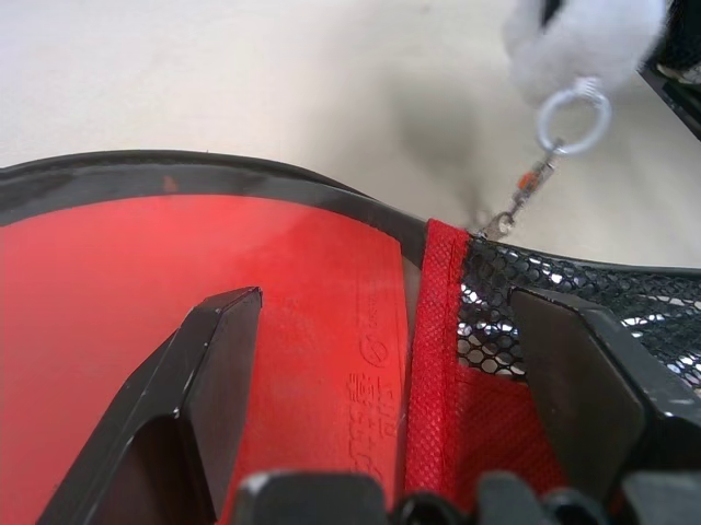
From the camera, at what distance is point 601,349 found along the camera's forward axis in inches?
2.68

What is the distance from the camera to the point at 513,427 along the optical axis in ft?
0.31

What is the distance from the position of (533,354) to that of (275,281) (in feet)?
0.22

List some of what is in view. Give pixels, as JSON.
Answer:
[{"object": "short chain", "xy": [525, 186]}]

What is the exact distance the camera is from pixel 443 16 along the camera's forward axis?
29.5cm

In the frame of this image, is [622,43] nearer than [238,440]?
No

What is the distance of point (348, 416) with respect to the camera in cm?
9.9

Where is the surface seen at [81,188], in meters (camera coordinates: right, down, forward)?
(-0.083, -0.024, 0.133)

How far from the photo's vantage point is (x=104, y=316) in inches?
4.24

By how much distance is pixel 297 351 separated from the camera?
109mm

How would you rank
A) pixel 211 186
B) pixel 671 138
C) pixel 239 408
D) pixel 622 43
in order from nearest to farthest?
pixel 239 408
pixel 622 43
pixel 211 186
pixel 671 138

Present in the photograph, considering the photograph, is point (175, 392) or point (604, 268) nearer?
point (175, 392)

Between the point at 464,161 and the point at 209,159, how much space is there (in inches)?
4.18

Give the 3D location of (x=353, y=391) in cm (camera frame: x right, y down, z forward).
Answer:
(0.1, 3.0, 10.3)

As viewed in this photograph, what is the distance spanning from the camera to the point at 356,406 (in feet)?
0.33

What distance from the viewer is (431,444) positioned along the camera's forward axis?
93 millimetres

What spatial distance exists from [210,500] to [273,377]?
0.04 meters

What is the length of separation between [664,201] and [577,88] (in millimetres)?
100
